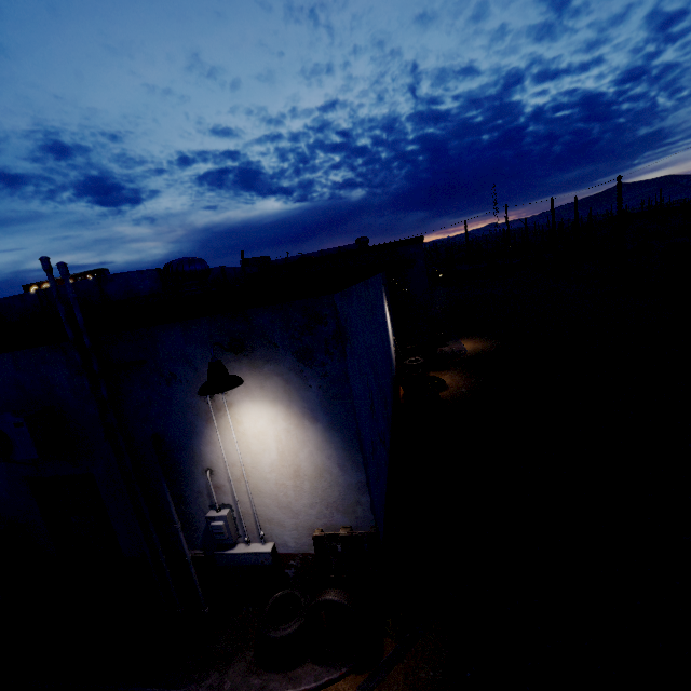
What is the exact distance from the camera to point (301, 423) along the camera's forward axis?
4.00m

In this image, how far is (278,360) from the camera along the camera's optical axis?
387 centimetres

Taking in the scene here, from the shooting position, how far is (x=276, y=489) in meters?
4.27

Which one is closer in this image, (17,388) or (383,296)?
(17,388)

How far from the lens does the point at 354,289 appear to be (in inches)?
203

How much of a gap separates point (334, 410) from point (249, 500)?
1701mm

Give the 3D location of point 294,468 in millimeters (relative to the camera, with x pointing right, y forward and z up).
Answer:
(-618, 4160, -1476)

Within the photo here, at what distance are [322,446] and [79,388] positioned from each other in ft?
10.5

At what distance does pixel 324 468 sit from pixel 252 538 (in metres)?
1.50

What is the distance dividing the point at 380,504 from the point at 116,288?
4934mm

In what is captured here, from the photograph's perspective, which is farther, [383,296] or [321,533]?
[383,296]

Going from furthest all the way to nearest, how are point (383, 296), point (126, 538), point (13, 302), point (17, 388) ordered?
point (383, 296)
point (13, 302)
point (126, 538)
point (17, 388)

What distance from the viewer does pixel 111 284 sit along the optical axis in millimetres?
5137

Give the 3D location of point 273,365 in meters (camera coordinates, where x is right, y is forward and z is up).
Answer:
(-0.81, 3.89, -0.23)

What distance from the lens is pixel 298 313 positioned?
371cm

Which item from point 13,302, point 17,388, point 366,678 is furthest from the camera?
point 13,302

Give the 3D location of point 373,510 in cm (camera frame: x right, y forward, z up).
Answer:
(33, 412, -196)

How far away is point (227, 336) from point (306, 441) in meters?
1.51

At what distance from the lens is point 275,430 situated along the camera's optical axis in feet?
13.4

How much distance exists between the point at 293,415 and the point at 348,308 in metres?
1.49

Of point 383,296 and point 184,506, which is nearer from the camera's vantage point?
point 184,506

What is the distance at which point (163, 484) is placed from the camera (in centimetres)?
438

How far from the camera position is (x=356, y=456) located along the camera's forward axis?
3986mm
